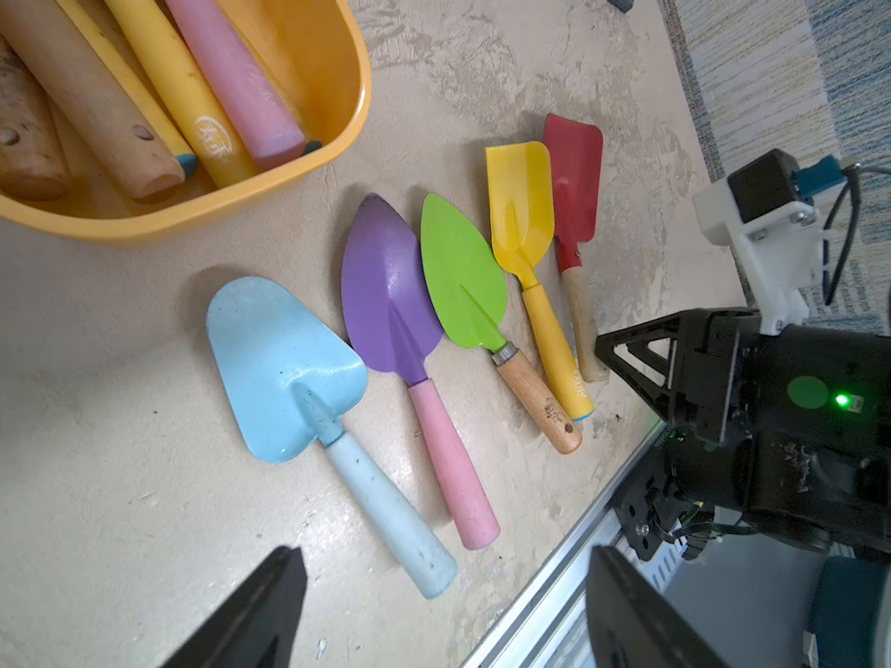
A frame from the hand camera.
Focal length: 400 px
Would a leftward sideways sweep of the gripper, in the camera's view, be the direction that could clip the light blue shovel at (296,378)?
Yes.
If x-coordinates increased from the right edge toward the left edge, would the light blue shovel at (296,378) have a lower x-coordinate than the red shovel at (574,140)?
No.
If a depth image from this camera shows near things brighter, would the light blue shovel at (296,378) appear brighter than the red shovel at (574,140)?
Yes.
